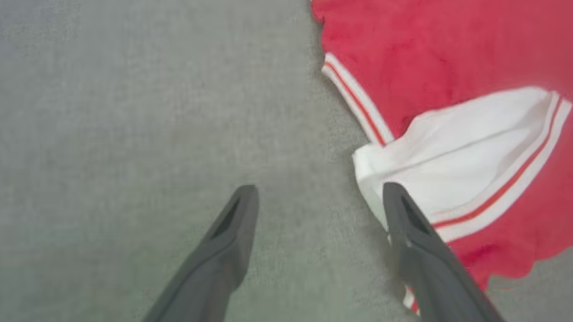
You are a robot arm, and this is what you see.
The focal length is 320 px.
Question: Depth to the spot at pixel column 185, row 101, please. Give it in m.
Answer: Approximately 0.208 metres

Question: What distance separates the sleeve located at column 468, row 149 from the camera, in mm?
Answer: Approximately 178 millimetres

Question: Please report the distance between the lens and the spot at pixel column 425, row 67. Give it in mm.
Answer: Approximately 211 millimetres

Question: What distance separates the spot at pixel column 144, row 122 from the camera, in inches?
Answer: Approximately 8.0 inches

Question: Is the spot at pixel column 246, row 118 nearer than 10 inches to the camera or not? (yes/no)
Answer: Yes

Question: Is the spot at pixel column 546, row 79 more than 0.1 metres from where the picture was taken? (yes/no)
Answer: Yes

